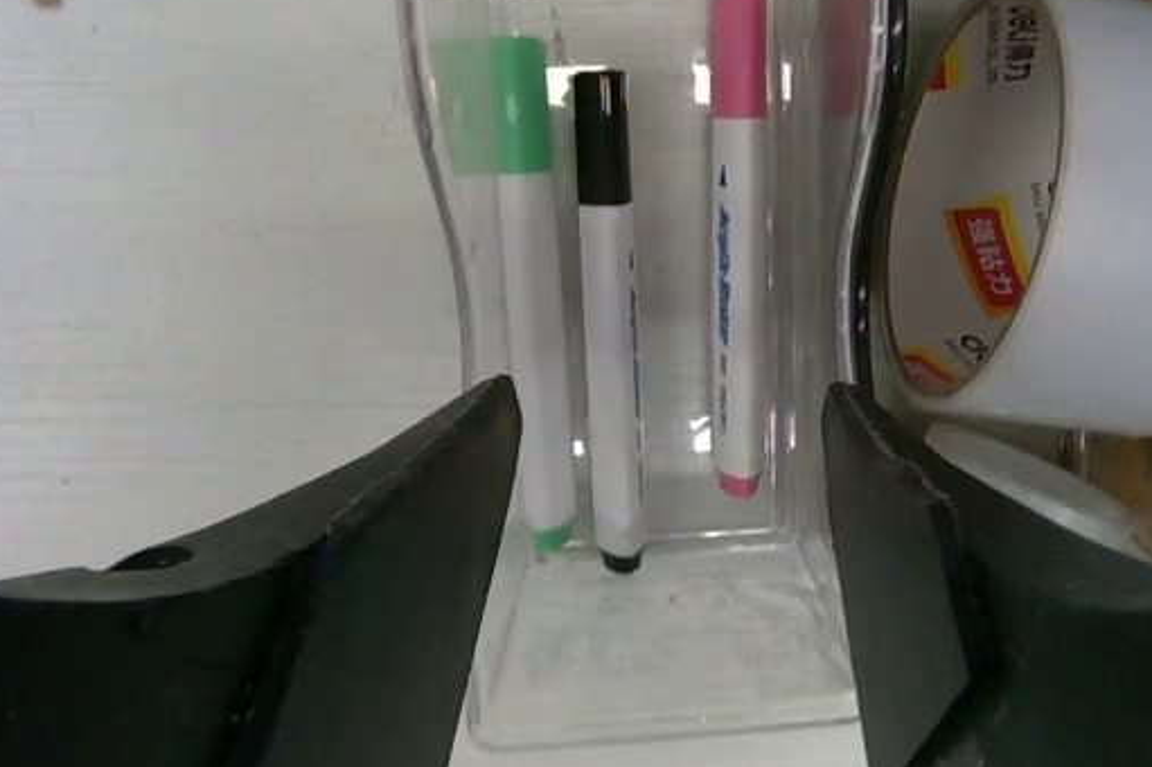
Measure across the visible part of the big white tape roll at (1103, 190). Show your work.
Actual size ≈ 7.6 cm
Edges: (1061, 425), (1140, 1)
Size in pixels = √((1140 − 1061)² + (425 − 1)²) = 431 px
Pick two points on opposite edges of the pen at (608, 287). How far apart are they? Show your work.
Actual size ≈ 12.1 cm
Edges: (599, 70), (621, 571)
Size in pixels = √((621 − 599)² + (571 − 70)²) = 501 px
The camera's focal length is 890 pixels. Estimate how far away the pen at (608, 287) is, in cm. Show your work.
Depth = focal length × actual size ÷ size in pixels = 890 × 12.1 ÷ 501 = 21.5 cm
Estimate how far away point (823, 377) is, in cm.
21.8
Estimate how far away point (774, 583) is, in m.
0.22
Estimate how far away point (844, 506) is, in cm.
12.7
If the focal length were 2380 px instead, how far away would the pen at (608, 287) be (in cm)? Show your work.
Depth = focal length × actual size ÷ size in pixels = 2380 × 12.1 ÷ 501 = 57.5 cm
